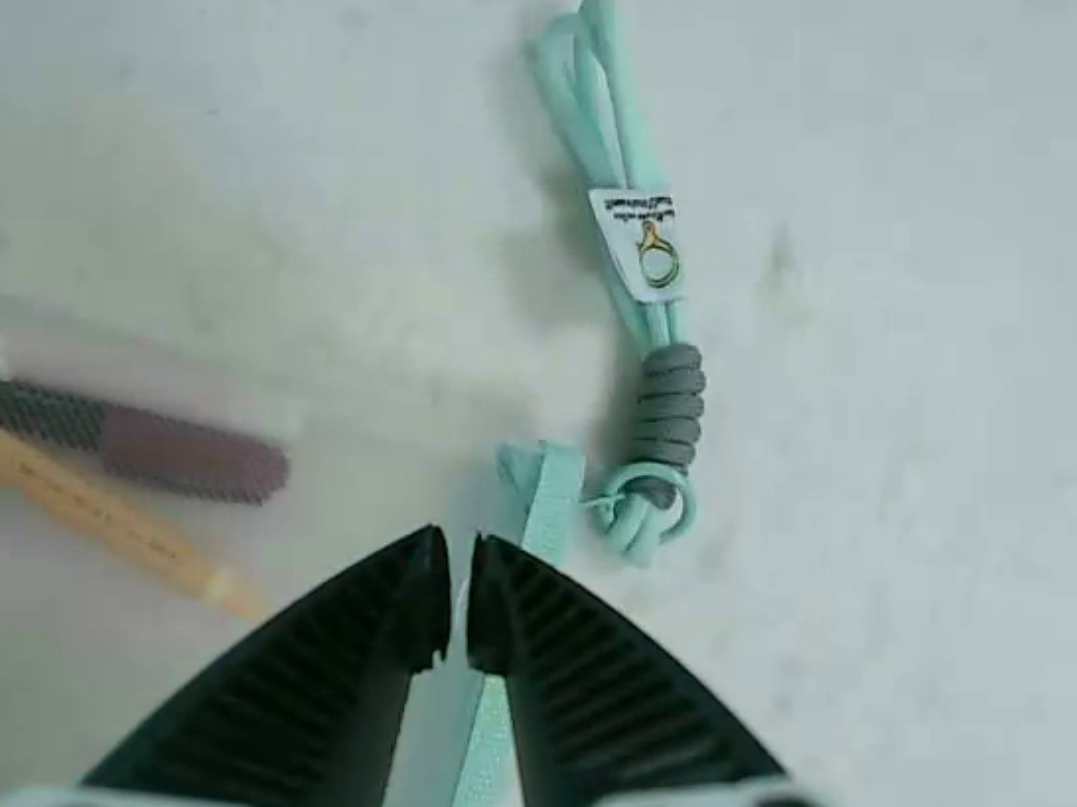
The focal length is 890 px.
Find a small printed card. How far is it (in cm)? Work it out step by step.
Location: (634, 220)
Opposite edges: (630, 189), (645, 302)
Size in the image = sqrt((645 - 630)^2 + (302 - 189)^2) = 114 px
Real size: about 3.0 cm
Depth = focal length * real size / size in the image = 890 * 3.0 / 114 = 23.4 cm
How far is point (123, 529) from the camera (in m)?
0.194
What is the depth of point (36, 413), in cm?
20.0
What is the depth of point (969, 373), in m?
0.241
